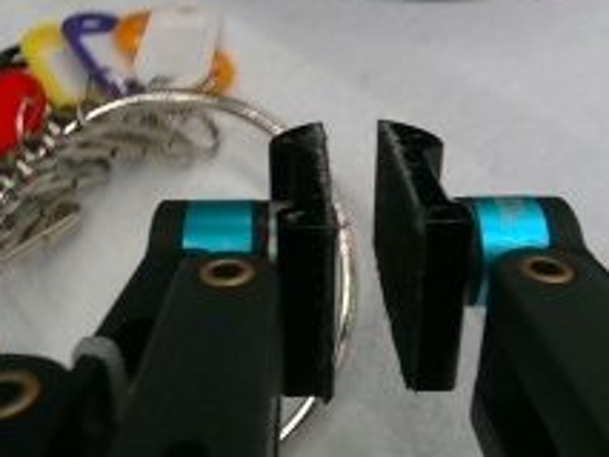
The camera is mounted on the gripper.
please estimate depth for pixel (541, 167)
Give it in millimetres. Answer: 148 millimetres
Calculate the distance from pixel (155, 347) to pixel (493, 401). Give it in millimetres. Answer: 42 millimetres
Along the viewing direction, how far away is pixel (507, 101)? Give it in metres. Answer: 0.160 metres
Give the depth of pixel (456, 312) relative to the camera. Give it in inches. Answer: 3.4 inches
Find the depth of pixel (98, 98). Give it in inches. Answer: 6.5 inches
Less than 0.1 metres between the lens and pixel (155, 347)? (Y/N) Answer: Y
